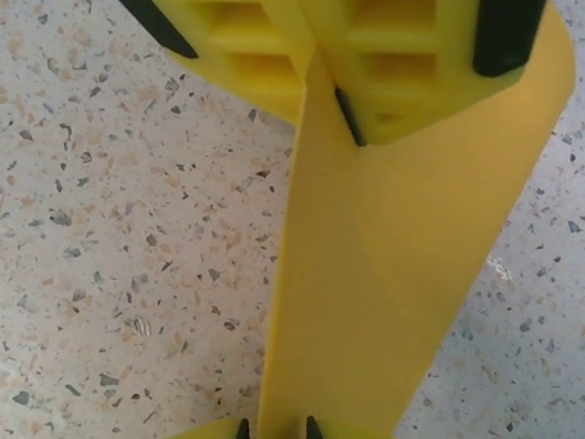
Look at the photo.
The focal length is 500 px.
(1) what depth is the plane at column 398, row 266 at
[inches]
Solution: The image puts the plane at column 398, row 266 at a depth of 4.8 inches.
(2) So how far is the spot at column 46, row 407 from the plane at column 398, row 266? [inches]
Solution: The 3D distance between the spot at column 46, row 407 and the plane at column 398, row 266 comes to 3.4 inches.
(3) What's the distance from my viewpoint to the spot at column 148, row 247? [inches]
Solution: Along the camera's viewing axis, the spot at column 148, row 247 is 4.5 inches out.
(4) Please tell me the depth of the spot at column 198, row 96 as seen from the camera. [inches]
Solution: Relative to the camera, the spot at column 198, row 96 sits at a depth of 5.0 inches.
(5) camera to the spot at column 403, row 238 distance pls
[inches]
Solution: Along the camera's viewing axis, the spot at column 403, row 238 is 4.9 inches out.
